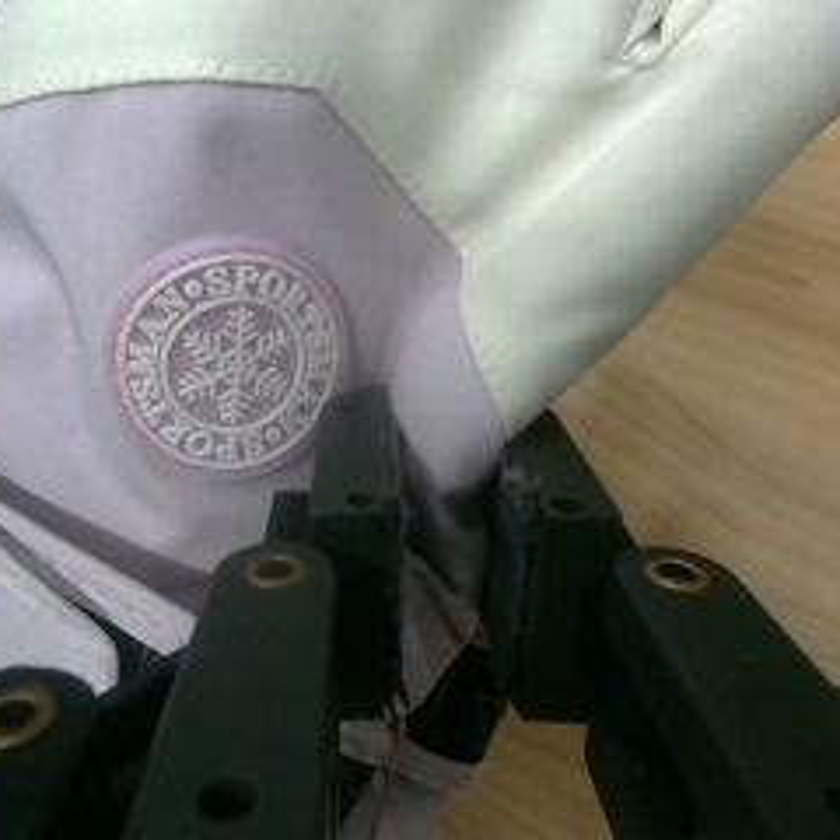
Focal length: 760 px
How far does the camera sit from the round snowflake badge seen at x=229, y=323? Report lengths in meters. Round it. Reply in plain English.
0.09 meters or so.
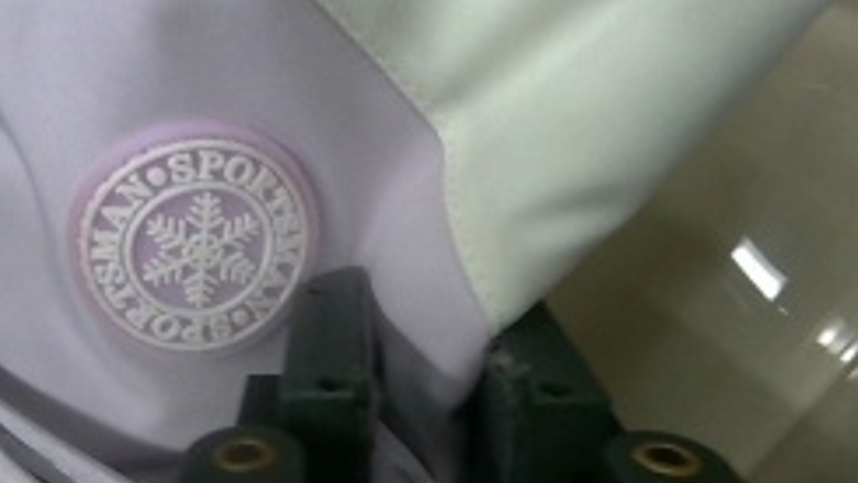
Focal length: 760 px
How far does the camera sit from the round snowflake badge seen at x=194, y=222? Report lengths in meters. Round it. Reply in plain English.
0.09 meters or so.
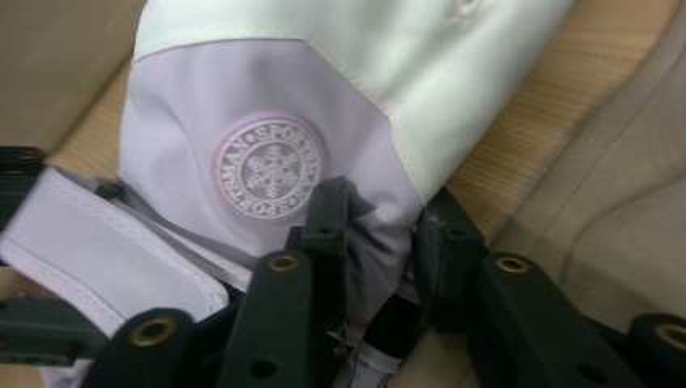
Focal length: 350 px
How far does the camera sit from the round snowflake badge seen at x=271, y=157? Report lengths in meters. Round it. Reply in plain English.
0.09 meters or so.
